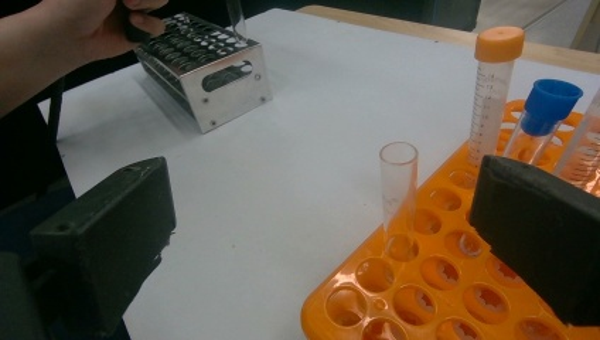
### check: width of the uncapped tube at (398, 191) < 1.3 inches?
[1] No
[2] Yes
2

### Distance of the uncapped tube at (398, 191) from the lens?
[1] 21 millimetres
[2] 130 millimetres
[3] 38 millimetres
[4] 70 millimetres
2

